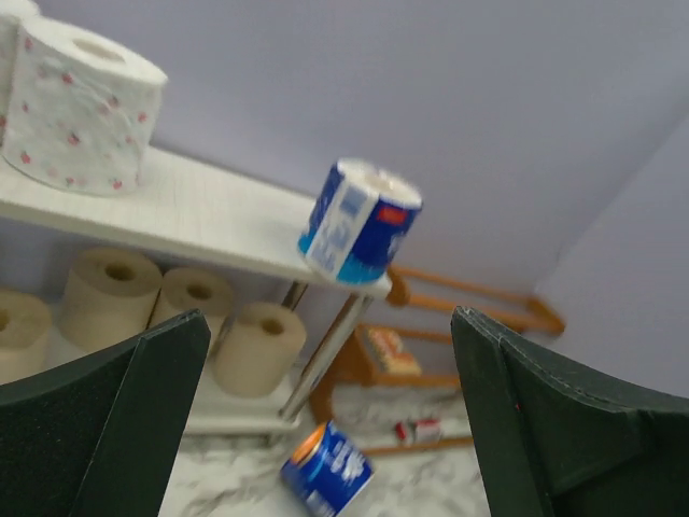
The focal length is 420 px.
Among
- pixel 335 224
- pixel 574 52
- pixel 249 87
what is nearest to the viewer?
pixel 335 224

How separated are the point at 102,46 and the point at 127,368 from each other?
1.285 feet

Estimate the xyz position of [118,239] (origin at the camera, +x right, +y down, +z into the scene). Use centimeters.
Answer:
(-20.3, -2.2, 37.0)

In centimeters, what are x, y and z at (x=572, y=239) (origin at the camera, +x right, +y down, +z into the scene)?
(48.0, -5.3, 90.0)

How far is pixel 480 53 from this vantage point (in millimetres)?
579

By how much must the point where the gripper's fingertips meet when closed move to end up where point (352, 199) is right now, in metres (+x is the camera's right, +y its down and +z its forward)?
(0.011, -0.083, 0.277)

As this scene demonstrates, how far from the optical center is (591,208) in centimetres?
85.4

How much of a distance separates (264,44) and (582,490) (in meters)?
0.539

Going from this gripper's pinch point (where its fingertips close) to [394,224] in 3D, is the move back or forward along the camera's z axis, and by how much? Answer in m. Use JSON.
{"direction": "forward", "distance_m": 0.286}

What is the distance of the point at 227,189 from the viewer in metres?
0.519

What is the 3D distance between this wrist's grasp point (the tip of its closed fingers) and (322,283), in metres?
0.331

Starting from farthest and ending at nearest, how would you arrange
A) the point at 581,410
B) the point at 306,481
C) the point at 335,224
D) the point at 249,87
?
the point at 306,481 → the point at 249,87 → the point at 335,224 → the point at 581,410

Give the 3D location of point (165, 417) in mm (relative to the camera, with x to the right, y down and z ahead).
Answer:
(-50, 42, 114)

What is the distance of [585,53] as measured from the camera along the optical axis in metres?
0.627

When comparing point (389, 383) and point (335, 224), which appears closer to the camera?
point (335, 224)

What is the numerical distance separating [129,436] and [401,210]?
35.9cm

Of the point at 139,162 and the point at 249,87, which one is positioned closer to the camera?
the point at 139,162

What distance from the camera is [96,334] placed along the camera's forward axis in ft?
1.841

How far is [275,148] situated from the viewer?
0.582 metres

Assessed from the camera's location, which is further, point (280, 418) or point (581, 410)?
point (280, 418)

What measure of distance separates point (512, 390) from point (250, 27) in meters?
0.512

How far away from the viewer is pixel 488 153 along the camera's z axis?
27.22 inches

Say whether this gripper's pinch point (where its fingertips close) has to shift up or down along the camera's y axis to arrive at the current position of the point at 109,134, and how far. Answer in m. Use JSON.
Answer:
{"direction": "up", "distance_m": 0.129}

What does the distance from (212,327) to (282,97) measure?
0.330 m

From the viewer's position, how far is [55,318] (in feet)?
1.934

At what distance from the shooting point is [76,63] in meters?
0.317

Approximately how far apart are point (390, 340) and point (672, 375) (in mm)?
497
